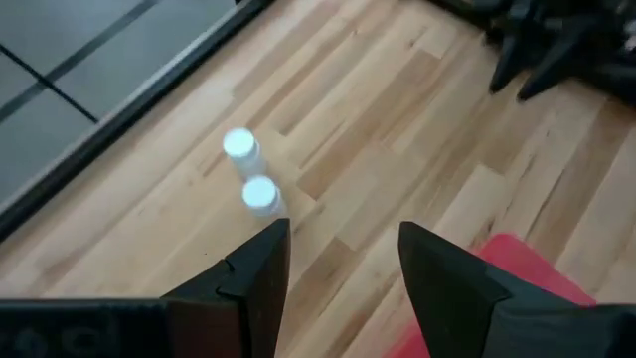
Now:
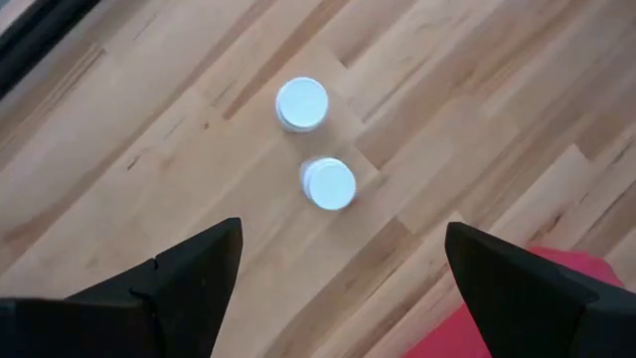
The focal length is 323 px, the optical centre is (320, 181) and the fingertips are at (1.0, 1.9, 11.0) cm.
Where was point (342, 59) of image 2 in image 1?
[281, 132]
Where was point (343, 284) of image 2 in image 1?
[294, 304]
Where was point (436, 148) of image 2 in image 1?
[361, 180]
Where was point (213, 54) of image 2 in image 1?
[198, 139]
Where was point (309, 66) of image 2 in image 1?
[259, 139]
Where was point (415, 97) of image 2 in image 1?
[338, 148]
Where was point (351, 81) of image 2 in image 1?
[289, 144]
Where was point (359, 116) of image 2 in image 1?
[297, 165]
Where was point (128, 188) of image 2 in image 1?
[136, 229]
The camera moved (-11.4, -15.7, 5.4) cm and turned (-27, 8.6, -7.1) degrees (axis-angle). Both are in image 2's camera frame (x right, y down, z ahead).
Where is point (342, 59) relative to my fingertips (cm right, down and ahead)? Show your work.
In image 1: (281, 132)
Lens distortion: small
Without the rotation = (281, 132) rotated by (27, -8.6, 7.1) degrees = (234, -65)
Disparity in y = -65 − 59 = -124 px
Pixels from centre = -65 − 181 = -246 px
Depth = (focal length × move down − pixels from centre × move ahead) / disparity = (323 × (-15.7) − (-246) × 5.4) / (-124) = (-5071.1 − (-1328.4)) / (-124) = -3742.7 / (-124) = 30.2 cm
Right of the camera = (x − centre x) × depth / focal length = (342 − 320) × 30.2 / 323 = 2.1 cm
Down from the camera = (y − centre y) × depth / focal length = (59 − 181) × 30.2 / 323 = -11.4 cm
From the fingertips = (right, down, depth) − fingertips = (2.1, -11.4, 30.2) − (1.0, 1.9, 11.0) = (1.1, -13.3, 19.2) cm
Between the fingers? no
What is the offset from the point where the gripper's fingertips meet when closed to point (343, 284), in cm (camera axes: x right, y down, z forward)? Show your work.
In image 1: (294, 304)
Lens distortion: small
Without the rotation = (294, 304) rotated by (27, -8.6, 7.1) degrees = (241, 140)
Disparity in y = 140 − 284 = -144 px
Pixels from centre = 140 − 181 = -41 px
Depth = (focal length × move down − pixels from centre × move ahead) / disparity = (323 × (-15.7) − (-41) × 5.4) / (-144) = (-5071.1 − (-221.4)) / (-144) = -4849.7 / (-144) = 33.7 cm
Right of the camera = (x − centre x) × depth / focal length = (343 − 320) × 33.7 / 323 = 2.4 cm
Down from the camera = (y − centre y) × depth / focal length = (284 − 181) × 33.7 / 323 = 10.7 cm
From the fingertips = (right, down, depth) − fingertips = (2.4, 10.7, 33.7) − (1.0, 1.9, 11.0) = (1.4, 8.8, 22.7) cm
Between the fingers? no
